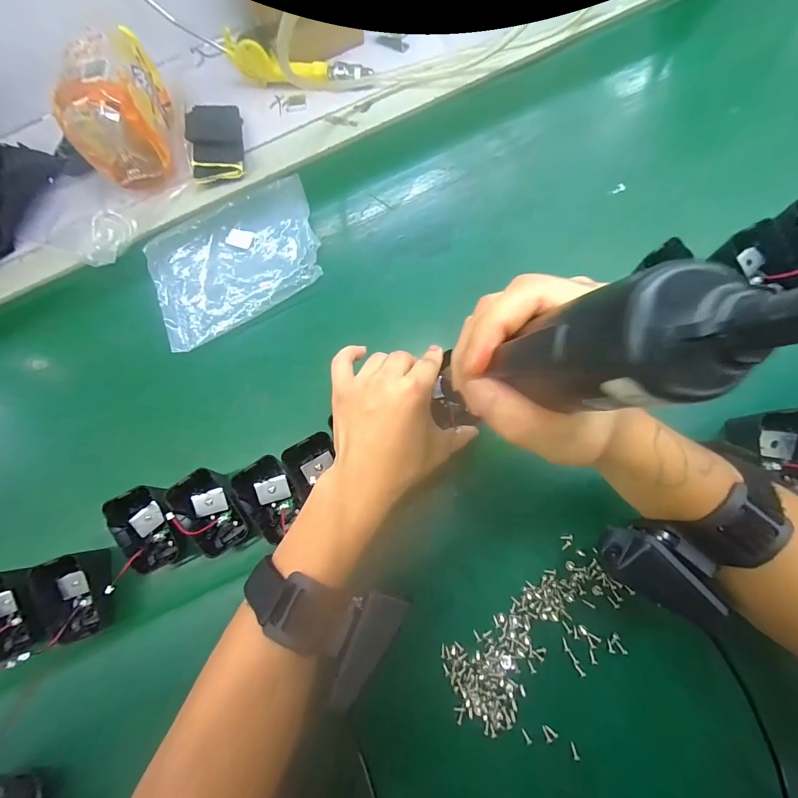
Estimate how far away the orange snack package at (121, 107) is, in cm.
41.3
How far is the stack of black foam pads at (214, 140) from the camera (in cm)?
43.0
